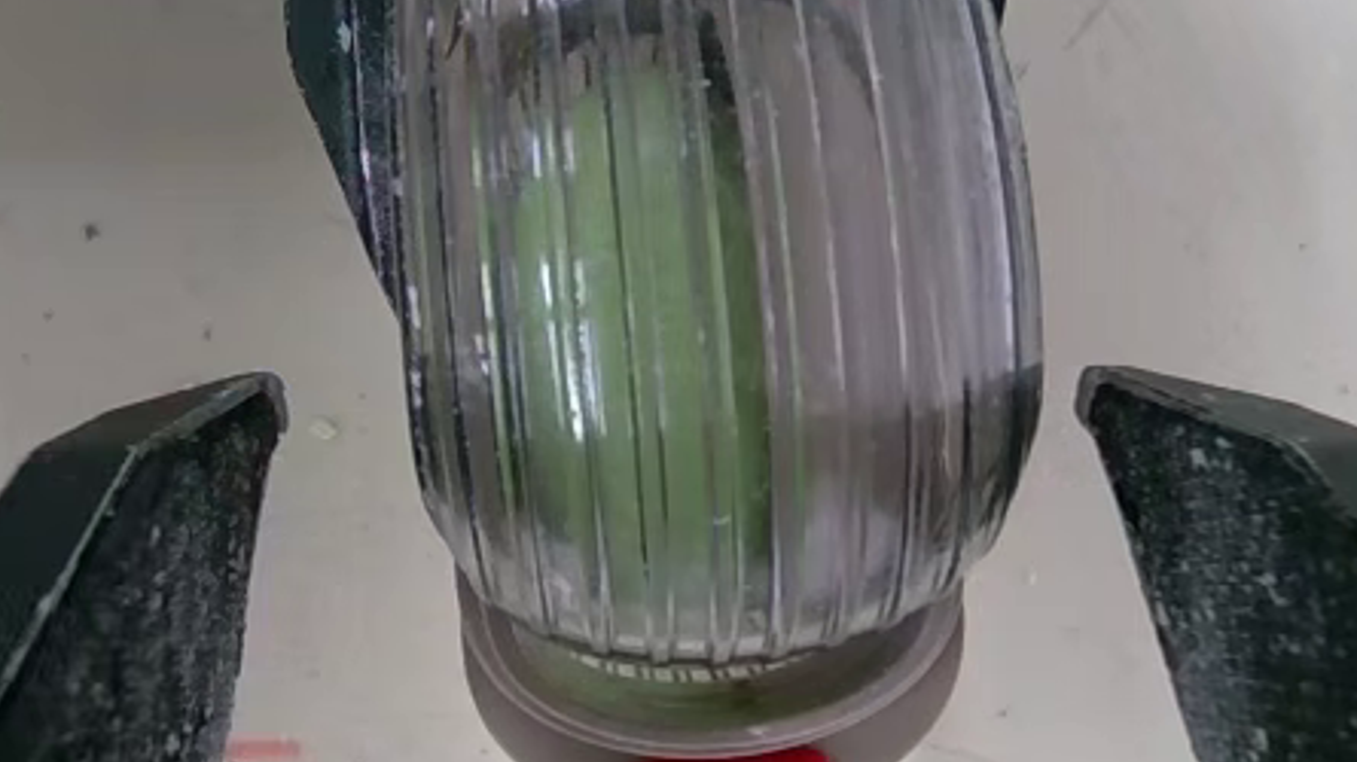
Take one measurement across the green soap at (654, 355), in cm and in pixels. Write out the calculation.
Physical span ~ 1.7 cm
Endpoints: (518, 364), (762, 349)
Apparent span = sqrt((762 - 518)**2 + (364 - 349)**2) = 244 px
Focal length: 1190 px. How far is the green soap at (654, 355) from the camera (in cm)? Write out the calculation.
Distance from the camera = focal length * physical span / apparent span = 1190 * 1.7 / 244 = 8.3 cm
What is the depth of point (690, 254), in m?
0.083
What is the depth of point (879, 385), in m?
0.085
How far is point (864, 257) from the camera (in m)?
0.084
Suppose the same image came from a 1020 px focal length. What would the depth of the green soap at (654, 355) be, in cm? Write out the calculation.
Distance from the camera = focal length * physical span / apparent span = 1020 * 1.7 / 244 = 7.1 cm
